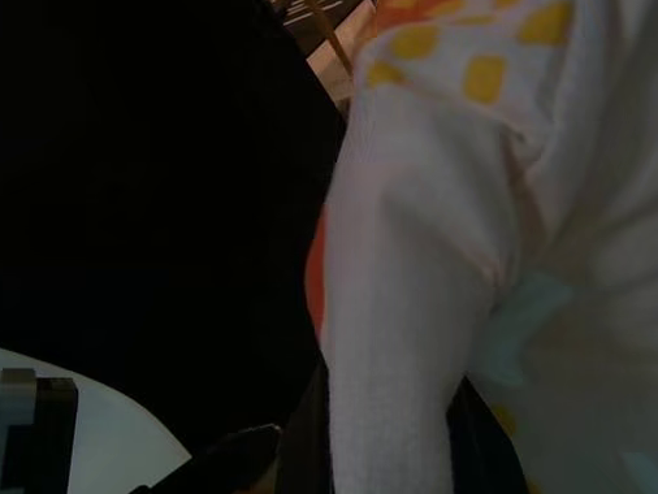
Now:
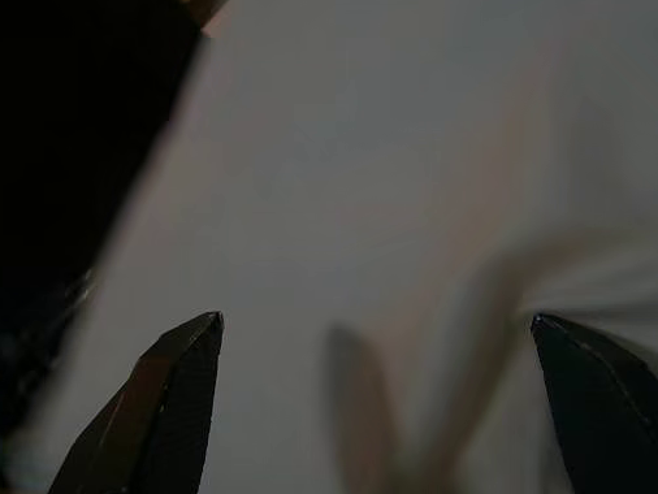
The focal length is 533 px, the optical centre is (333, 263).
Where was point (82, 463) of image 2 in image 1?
on the gripper
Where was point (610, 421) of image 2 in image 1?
on the gripper
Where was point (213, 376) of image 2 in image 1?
on the gripper
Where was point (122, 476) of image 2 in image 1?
on the gripper
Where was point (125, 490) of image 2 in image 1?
on the gripper
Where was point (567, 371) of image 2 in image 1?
on the gripper
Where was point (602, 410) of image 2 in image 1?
on the gripper
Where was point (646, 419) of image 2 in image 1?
on the gripper
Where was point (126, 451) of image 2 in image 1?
on the gripper
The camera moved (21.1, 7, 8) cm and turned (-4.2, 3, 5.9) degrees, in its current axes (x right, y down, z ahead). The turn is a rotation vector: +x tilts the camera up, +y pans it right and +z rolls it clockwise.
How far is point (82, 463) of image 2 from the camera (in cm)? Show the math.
In image 1: it moves with the camera, so can't triangulate
Depth: about 7.0 cm
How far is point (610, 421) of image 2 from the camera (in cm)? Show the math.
In image 1: it moves with the camera, so can't triangulate
Depth: about 7.9 cm
